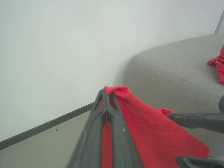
Can you tell how far the seat at (177, 67) is from the camera? Tell me briefly.
Answer: About 48.4 cm from the camera.
please estimate depth for pixel (172, 30)
Tell me briefly.
Answer: 80.6 cm.
Tell me the distance between the camera and pixel (177, 91). Tell me briefly.
Answer: Approximately 45.0 cm.
depth from camera for pixel (66, 144)
Tell me briefly.
Answer: Close to 53.4 cm.
Is it more than 30 cm from the camera to pixel (121, 13)?
Answer: Yes.
